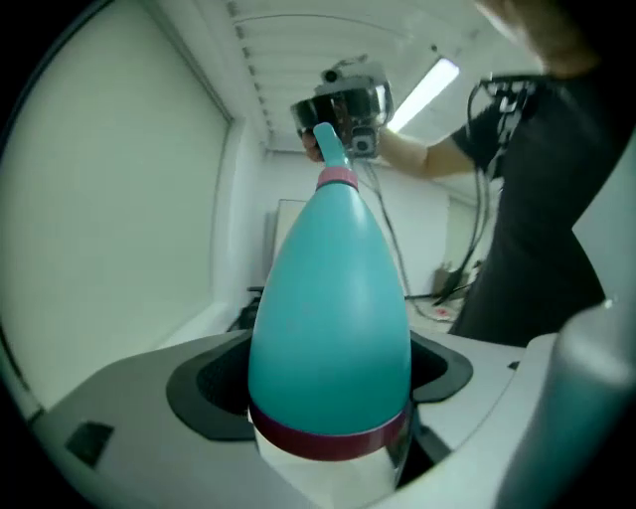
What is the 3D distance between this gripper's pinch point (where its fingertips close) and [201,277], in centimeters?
183.7

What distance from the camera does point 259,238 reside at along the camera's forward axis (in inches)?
98.09

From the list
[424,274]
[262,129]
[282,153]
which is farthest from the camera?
[424,274]

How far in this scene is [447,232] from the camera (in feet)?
9.584

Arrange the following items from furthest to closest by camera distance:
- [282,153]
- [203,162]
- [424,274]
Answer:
[424,274]
[282,153]
[203,162]

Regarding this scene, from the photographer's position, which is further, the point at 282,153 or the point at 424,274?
the point at 424,274

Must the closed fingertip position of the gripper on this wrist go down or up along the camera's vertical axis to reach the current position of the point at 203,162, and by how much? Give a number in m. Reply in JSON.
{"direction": "up", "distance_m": 0.966}

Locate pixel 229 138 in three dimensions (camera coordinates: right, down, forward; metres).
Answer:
(-1.121, -1.407, 1.376)

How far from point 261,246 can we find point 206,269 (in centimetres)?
113.8

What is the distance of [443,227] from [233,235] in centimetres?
408.9

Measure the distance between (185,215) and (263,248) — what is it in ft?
4.957

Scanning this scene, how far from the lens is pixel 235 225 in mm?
1668

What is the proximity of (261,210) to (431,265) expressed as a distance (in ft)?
12.231

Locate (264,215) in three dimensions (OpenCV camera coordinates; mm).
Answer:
(-988, -688, 2462)

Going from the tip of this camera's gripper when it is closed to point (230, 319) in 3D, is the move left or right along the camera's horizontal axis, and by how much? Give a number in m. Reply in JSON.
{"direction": "left", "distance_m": 1.196}

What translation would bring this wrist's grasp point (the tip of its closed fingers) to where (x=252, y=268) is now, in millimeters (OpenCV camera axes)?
(-1194, 187, 2333)

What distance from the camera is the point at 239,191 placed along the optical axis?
167.0cm

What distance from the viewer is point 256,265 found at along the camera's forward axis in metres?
2.543

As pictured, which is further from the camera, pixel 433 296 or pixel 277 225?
pixel 433 296

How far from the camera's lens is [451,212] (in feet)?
9.400

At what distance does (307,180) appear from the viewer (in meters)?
2.467

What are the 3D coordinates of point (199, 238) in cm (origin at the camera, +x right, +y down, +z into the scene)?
(-126.0, -17.3, 129.0)

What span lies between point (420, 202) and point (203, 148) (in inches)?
144.03

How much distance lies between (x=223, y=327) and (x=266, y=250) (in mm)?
1421

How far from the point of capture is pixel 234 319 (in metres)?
1.786

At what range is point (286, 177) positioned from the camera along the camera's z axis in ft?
7.963
